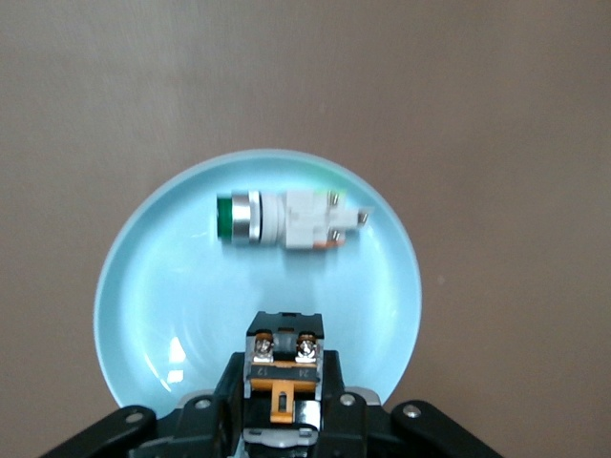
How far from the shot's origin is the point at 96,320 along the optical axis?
0.616ft

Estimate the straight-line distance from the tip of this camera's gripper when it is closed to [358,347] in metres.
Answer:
0.09

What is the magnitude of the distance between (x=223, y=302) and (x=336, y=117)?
0.429ft

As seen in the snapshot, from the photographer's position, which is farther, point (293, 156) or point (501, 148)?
point (501, 148)

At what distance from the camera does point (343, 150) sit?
23.0cm

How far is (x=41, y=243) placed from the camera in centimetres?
19.4

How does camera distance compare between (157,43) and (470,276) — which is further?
(470,276)

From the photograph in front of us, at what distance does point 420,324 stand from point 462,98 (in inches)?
6.13

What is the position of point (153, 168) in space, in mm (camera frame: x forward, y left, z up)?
(204, 86, 36)

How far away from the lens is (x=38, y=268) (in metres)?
0.19

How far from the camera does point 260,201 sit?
19.2 centimetres

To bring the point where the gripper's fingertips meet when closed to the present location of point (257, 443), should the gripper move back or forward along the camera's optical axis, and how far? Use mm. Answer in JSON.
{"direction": "back", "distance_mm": 29}

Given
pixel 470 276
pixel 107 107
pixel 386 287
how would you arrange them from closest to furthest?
pixel 107 107
pixel 386 287
pixel 470 276

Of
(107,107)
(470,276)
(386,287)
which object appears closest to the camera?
(107,107)

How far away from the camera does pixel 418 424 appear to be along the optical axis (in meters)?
0.10

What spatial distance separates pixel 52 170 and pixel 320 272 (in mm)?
157

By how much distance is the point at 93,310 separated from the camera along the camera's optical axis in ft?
0.66

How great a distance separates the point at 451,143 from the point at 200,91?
0.533 ft

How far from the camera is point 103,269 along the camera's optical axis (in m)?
0.19

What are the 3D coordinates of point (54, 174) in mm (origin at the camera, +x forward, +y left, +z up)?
(192, 133, 31)

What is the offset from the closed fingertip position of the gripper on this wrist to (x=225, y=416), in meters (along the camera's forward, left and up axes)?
(-0.046, 0.016, 0.003)

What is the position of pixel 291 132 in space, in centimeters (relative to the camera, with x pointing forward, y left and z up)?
(22.1, 1.0, 6.0)

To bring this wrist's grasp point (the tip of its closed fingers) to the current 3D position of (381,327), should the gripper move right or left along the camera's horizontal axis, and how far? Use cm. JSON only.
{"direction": "right", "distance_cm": 5.8}

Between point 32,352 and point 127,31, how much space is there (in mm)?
179

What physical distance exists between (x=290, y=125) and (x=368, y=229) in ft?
0.26

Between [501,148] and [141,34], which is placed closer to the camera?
[141,34]

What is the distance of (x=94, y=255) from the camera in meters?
0.20
